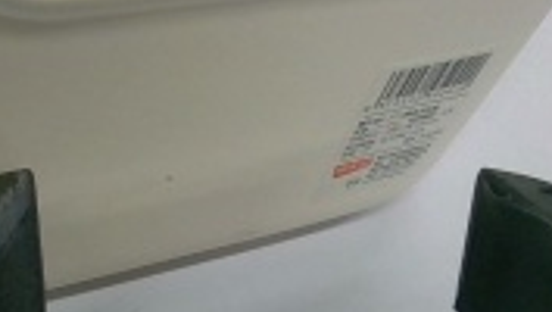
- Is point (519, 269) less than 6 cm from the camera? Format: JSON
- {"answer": false}
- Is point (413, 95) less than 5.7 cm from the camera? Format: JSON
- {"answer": false}
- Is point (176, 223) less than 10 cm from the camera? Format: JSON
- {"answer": false}
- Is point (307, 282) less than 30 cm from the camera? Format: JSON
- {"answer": true}
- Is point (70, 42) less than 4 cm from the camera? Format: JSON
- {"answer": false}
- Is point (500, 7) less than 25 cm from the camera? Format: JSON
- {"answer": true}
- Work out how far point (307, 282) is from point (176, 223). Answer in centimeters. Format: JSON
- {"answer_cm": 4.6}
